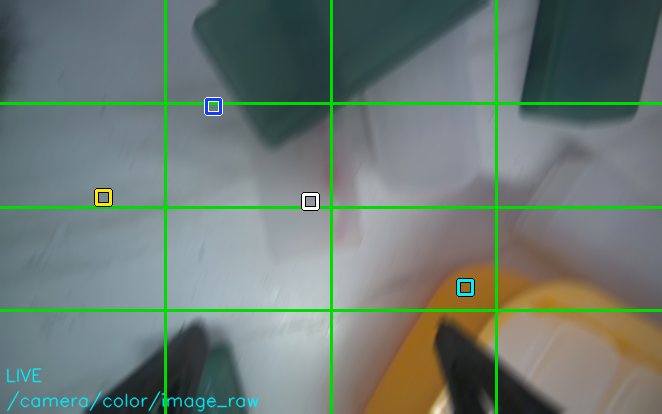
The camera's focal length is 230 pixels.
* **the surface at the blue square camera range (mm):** 170
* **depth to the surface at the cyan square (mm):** 160
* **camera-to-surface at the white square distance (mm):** 182
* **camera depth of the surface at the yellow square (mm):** 172
